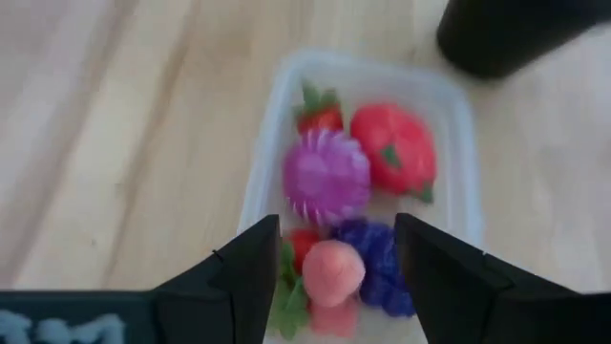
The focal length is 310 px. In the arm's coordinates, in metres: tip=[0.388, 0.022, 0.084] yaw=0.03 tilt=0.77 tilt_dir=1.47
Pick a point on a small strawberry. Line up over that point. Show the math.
Small strawberry: at (321, 113)
Spot straight below the gripper: (315, 248)
Offset right in the picture ~ 0.006 m
Offset up in the picture ~ 0.086 m
Picture right, in the arm's axes = (cos(yaw), sin(yaw)) = (cos(0.03), sin(0.03)) = (1.000, 0.030)
Picture up, in the arm's axes = (-sin(yaw), cos(yaw)) = (-0.030, 1.000)
Move = offset right * picture right + offset up * picture up = 0.006 * (1.000, 0.030) + 0.086 * (-0.030, 1.000) = (0.003, 0.086) m
Target = tip + move = (0.388, 0.022) + (0.003, 0.086) = (0.391, 0.108) m
Distance to move = sqrt(0.003**2 + 0.086**2) = 0.086 m
Lined up already (within 0.02 m)? 0.086 >= 0.02, so no
